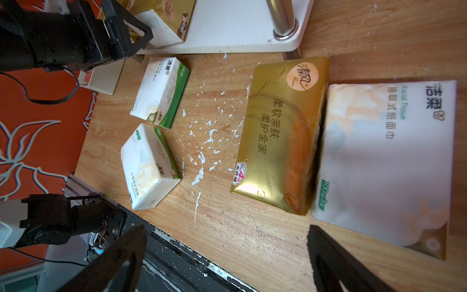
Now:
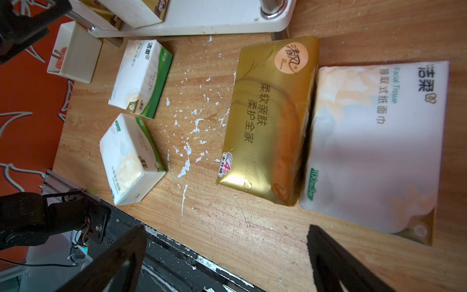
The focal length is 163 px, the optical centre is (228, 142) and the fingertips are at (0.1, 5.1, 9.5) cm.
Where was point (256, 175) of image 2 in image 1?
[269, 184]
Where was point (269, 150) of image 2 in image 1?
[281, 161]
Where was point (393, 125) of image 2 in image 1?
[402, 140]
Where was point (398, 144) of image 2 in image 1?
[407, 158]
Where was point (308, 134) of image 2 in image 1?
[319, 147]
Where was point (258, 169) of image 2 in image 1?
[271, 179]
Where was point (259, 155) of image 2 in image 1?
[272, 165]
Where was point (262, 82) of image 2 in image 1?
[274, 98]
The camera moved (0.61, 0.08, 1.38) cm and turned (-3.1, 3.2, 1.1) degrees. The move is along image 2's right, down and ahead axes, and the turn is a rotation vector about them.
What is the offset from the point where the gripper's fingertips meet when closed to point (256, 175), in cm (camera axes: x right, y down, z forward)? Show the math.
Match in image 1: (269, 184)
Lens distortion: small
Without the rotation = (269, 184) rotated by (3.1, -3.2, -1.1) degrees = (260, 174)
Disparity in x = 260 - 256 = 4 px, too small to triangulate
Depth by eye ≈ 15.5 cm
Right of the camera ≈ 2.7 cm
Down from the camera ≈ 2.9 cm
From the fingertips = (right, down, depth) - fingertips = (2.7, 2.9, 15.5) - (0.1, 5.1, 9.5) = (2.6, -2.2, 6.0) cm
Between the fingers? no
